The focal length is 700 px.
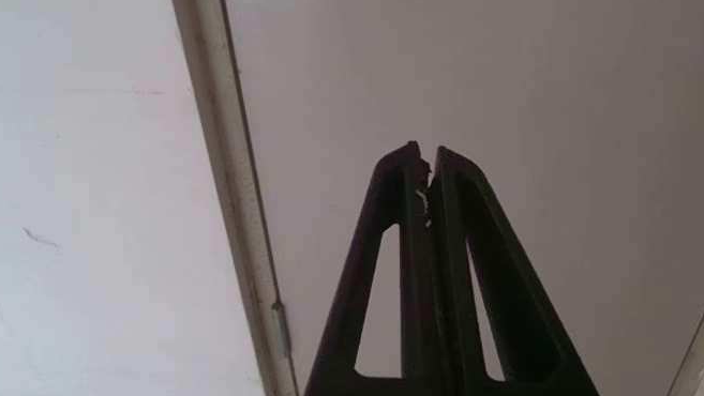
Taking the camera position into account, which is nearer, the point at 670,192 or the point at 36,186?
the point at 670,192

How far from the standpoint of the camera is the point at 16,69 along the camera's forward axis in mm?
640

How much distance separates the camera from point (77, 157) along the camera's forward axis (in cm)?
70.5

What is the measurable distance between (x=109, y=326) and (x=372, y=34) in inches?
20.90

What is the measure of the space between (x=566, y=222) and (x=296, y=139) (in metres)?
0.290

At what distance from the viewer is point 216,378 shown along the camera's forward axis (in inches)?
37.44

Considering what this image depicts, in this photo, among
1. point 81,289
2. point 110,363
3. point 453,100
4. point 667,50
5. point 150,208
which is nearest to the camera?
point 667,50

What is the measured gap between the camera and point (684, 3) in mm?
553

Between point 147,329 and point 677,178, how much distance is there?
640 millimetres

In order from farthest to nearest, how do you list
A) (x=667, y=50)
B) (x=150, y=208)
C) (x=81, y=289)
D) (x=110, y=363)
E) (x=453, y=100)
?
1. (x=110, y=363)
2. (x=81, y=289)
3. (x=150, y=208)
4. (x=453, y=100)
5. (x=667, y=50)

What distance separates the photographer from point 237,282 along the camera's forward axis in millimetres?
805

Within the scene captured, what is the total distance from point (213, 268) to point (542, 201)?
14.44 inches

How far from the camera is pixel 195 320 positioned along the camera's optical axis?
864 mm

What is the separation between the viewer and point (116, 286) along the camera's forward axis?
83.8cm

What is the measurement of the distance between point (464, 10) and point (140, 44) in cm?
27.7

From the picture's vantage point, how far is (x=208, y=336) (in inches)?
34.87

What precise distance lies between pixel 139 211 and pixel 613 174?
1.589 feet

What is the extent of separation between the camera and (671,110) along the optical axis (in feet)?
2.030

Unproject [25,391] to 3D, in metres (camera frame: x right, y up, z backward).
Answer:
(-0.479, -0.284, -1.036)

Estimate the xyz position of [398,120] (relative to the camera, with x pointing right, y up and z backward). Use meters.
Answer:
(0.044, 0.074, -0.664)

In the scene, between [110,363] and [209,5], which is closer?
[209,5]

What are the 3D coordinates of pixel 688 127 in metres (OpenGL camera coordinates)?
(0.305, 0.064, -0.628)

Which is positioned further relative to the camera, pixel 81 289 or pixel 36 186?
pixel 81 289
